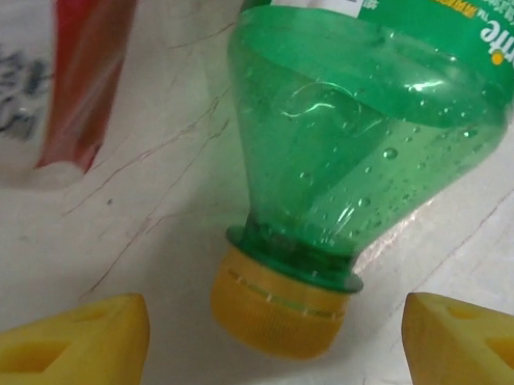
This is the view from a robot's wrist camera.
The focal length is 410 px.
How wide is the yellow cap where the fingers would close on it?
16 mm
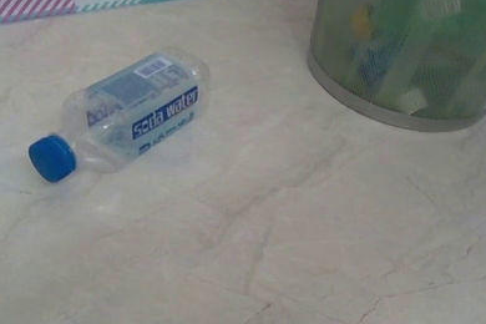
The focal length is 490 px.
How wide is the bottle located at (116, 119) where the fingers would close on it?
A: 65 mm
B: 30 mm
A: 65 mm
